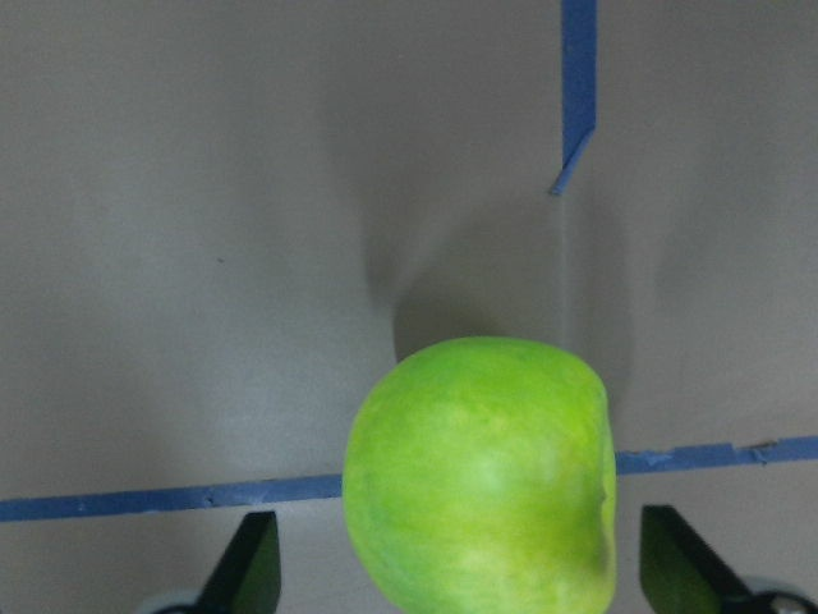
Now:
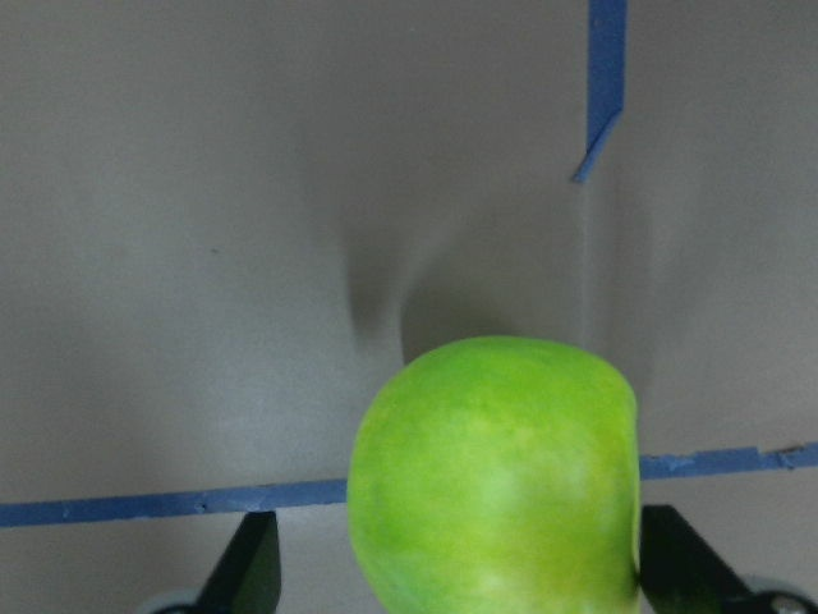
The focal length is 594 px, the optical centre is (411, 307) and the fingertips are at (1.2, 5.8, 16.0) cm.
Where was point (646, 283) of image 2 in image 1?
[621, 288]
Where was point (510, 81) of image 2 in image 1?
[491, 100]
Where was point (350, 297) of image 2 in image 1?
[346, 303]
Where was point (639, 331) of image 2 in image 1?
[616, 333]
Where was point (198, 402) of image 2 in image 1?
[205, 401]
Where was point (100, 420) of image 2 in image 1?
[112, 419]
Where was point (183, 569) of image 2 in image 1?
[189, 564]
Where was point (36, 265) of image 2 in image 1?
[53, 274]
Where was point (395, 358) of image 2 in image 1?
[388, 359]
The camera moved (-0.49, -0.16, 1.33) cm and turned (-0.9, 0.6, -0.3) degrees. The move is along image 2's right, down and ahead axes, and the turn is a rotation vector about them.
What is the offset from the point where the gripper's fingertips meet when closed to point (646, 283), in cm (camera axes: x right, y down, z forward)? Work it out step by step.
In image 1: (621, 288)
Lens distortion: small
With the camera's turn undone = (621, 288) rotated by (0.9, -0.6, 0.3) degrees = (614, 280)
Parallax in x = 614 - 646 = -32 px
Pixels from centre = 614 - 411 = 203 px
Depth = (focal length · move right - pixels from centre · move ahead) / parallax = (594 · (-0.49) - 203 · 1.33) / (-32) = (-291.06 - 269.99) / (-32) = -561.05 / (-32) = 17.5 cm
Right of the camera = (x - centre x) · depth / focal length = (646 - 411) · 17.5 / 594 = 6.9 cm
Down from the camera = (y - centre y) · depth / focal length = (283 - 307) · 17.5 / 594 = -0.7 cm
Offset = (right, down, depth) - fingertips = (6.9, -0.7, 17.5) - (1.2, 5.8, 16.0) = (5.7, -6.5, 1.5) cm
Between the fingers? no
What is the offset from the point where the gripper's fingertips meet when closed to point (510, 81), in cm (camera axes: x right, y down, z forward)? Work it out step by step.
In image 1: (491, 100)
Lens distortion: small
With the camera's turn undone = (491, 100) rotated by (0.9, -0.6, 0.3) degrees = (486, 90)
Parallax in x = 486 - 510 = -24 px
Pixels from centre = 486 - 411 = 75 px
Depth = (focal length · move right - pixels from centre · move ahead) / parallax = (594 · (-0.49) - 75 · 1.33) / (-24) = (-291.06 - 99.75) / (-24) = -390.81 / (-24) = 16.3 cm
Right of the camera = (x - centre x) · depth / focal length = (510 - 411) · 16.3 / 594 = 2.7 cm
Down from the camera = (y - centre y) · depth / focal length = (81 - 307) · 16.3 / 594 = -6.2 cm
Offset = (right, down, depth) - fingertips = (2.7, -6.2, 16.3) - (1.2, 5.8, 16.0) = (1.5, -12.0, 0.3) cm
Between the fingers? no
